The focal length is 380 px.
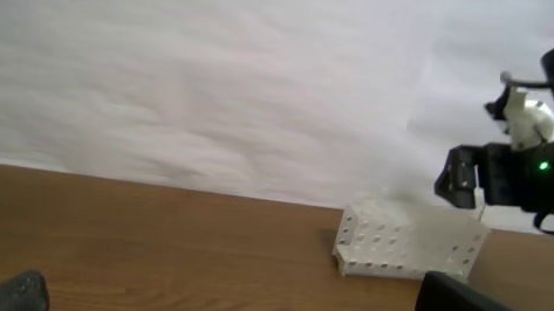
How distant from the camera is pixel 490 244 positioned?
0.684 meters

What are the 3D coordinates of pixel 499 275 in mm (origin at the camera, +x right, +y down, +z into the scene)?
(327, 178, 601)

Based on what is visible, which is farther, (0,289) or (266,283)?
(266,283)

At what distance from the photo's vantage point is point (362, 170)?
2.223 ft

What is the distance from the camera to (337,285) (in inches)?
19.64

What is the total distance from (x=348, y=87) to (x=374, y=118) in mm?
71

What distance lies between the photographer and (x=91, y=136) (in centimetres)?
60.5

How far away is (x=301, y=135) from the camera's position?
641 millimetres

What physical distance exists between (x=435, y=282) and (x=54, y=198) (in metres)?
0.588

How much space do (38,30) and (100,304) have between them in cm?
41.6

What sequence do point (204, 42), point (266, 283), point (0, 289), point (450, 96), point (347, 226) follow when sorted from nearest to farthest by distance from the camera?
point (0, 289)
point (266, 283)
point (347, 226)
point (204, 42)
point (450, 96)

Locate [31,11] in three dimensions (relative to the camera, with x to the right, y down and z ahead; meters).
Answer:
(-0.364, -0.215, 0.519)

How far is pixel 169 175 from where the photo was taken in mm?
649

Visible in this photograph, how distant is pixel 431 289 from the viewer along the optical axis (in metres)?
0.096

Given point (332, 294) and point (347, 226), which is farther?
point (347, 226)

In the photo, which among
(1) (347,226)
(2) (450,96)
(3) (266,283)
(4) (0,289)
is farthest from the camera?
(2) (450,96)

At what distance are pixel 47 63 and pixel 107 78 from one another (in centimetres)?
9.5

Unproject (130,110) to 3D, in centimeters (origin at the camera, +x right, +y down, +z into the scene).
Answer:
(-23.8, -7.3, 59.4)

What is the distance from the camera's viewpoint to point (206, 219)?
0.581 meters

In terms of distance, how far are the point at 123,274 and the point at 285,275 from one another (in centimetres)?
20.3

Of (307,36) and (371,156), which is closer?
(307,36)

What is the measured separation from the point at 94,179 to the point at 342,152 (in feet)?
1.406

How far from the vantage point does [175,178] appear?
2.137 feet
